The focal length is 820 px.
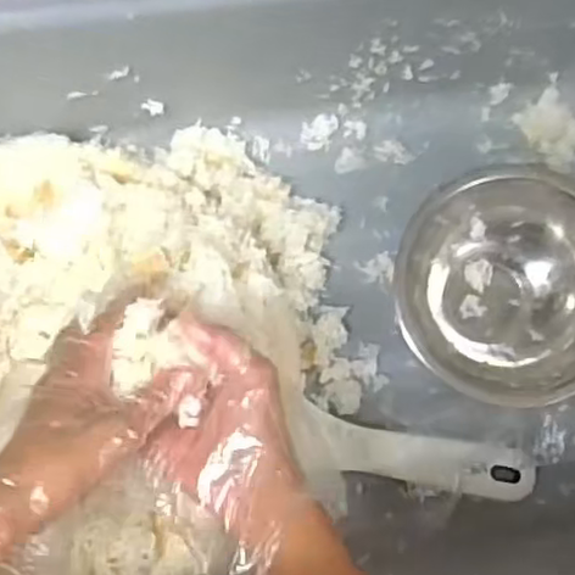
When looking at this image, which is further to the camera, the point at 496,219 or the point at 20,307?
the point at 496,219

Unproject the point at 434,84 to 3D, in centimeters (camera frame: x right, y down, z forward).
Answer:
(11.8, -16.1, 67.6)

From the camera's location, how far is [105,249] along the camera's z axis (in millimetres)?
574

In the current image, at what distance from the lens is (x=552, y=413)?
0.599 metres

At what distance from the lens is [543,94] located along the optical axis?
710 millimetres

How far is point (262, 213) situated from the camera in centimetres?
64.0

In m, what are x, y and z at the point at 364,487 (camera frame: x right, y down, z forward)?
(0.062, 0.160, 0.638)

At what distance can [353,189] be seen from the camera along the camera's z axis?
2.242 feet

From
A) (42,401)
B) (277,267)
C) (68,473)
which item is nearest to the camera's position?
(68,473)

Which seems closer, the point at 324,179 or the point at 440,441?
the point at 440,441

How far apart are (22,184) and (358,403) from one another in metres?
0.298

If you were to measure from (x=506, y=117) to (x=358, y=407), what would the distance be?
0.280 m

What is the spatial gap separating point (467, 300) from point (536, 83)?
0.192 meters

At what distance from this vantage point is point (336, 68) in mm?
618

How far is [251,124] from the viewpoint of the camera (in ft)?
2.178

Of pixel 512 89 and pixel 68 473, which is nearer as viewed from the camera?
pixel 68 473

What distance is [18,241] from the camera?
0.559m

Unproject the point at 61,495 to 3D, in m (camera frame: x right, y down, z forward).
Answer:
(-0.109, 0.100, 0.384)

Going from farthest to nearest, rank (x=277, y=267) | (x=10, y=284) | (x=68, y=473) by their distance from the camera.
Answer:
(x=277, y=267)
(x=10, y=284)
(x=68, y=473)

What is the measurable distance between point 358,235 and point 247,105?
13.6 cm

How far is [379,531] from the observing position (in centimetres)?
62.8

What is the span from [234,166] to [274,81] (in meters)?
0.069

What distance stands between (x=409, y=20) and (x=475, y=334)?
0.804 ft
